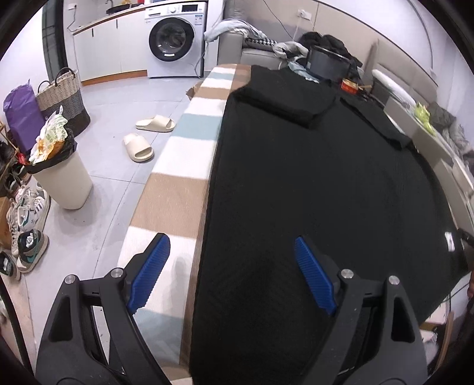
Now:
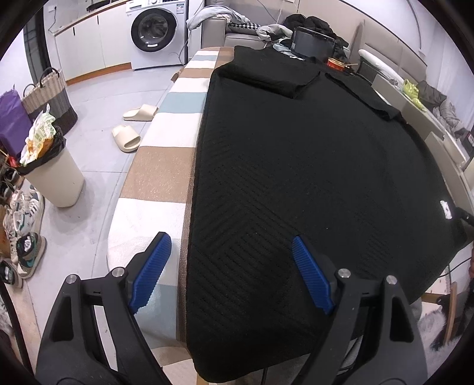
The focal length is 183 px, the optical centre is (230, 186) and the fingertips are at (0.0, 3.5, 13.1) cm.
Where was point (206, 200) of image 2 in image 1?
[217, 232]
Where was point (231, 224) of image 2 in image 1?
[240, 258]
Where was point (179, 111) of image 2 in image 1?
[194, 136]
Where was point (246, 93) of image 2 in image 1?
[261, 120]
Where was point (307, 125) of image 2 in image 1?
[321, 157]
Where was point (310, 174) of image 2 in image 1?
[319, 209]
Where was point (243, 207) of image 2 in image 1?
[253, 242]
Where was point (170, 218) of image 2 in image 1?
[181, 248]
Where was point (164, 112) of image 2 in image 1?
[179, 136]
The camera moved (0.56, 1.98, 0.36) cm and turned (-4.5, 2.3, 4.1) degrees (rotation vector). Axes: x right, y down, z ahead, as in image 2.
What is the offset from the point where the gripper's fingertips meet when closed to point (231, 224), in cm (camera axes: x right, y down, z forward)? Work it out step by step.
Match in image 1: (240, 258)
Lens distortion: too large to triangulate
Depth ≈ 13.9 cm
Right of the camera = (x - centre x) · depth / focal length = (231 - 230) · 13.9 / 183 = 0.1 cm
Down from the camera = (y - centre y) · depth / focal length = (224 - 186) · 13.9 / 183 = 2.9 cm
From the fingertips = (right, down, depth) - fingertips = (0.1, 2.9, 13.9) - (0.0, 3.5, 13.1) = (0.1, -0.6, 0.8) cm
Between the fingers? maybe
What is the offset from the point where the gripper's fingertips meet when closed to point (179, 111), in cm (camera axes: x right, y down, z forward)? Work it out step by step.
Match in image 1: (194, 136)
Lens distortion: too large to triangulate
Depth ≈ 25.1 cm
Right of the camera ≈ -7.7 cm
Down from the camera ≈ -11.4 cm
From the fingertips = (right, down, depth) - fingertips = (-7.7, -11.4, 25.1) - (0.0, 3.5, 13.1) = (-7.7, -14.9, 12.0) cm
Between the fingers? no
